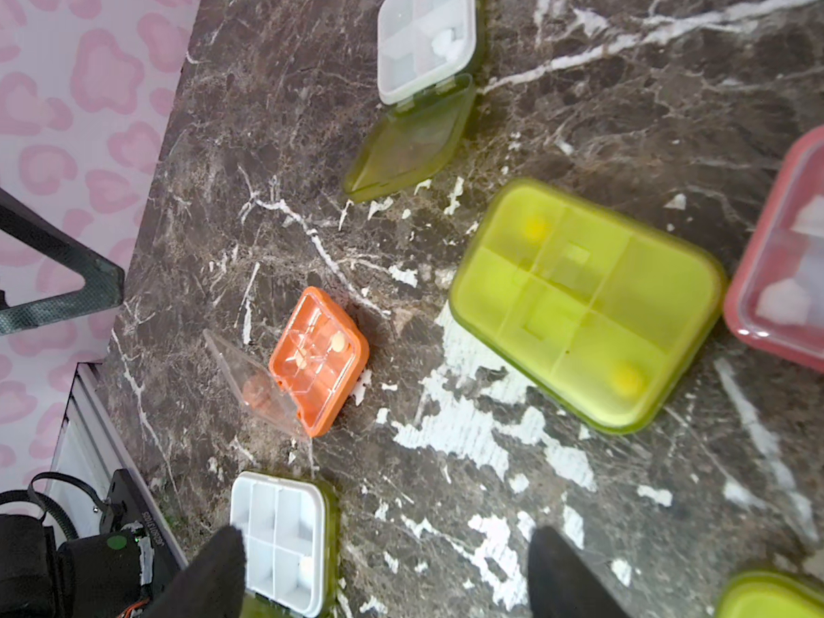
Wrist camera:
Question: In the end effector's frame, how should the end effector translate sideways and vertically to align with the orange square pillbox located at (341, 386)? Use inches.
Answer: left: 1.0; down: 3.1

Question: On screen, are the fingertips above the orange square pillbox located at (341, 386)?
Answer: no

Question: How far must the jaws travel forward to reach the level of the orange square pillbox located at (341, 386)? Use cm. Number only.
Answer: 15.2

